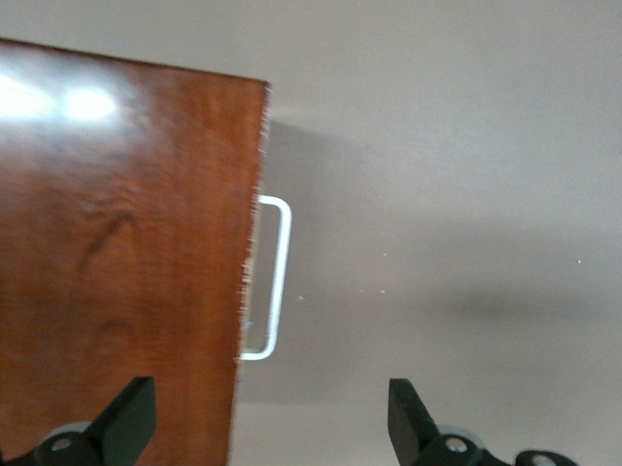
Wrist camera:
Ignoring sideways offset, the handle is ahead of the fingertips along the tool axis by 40 centimeters.
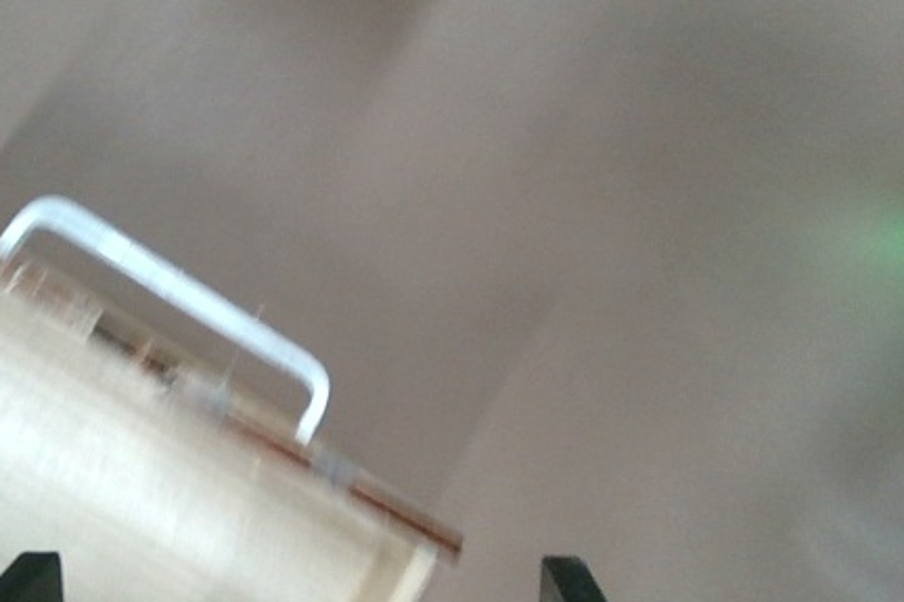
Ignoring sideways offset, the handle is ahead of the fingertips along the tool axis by 35 centimeters.
